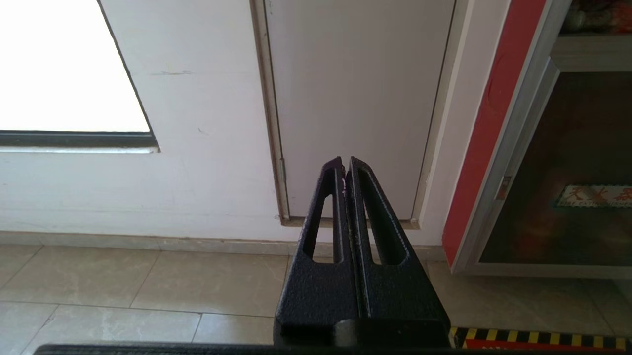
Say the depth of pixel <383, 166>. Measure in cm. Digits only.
118.8
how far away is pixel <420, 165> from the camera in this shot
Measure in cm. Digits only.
117.1
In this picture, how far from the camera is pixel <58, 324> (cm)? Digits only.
129.7
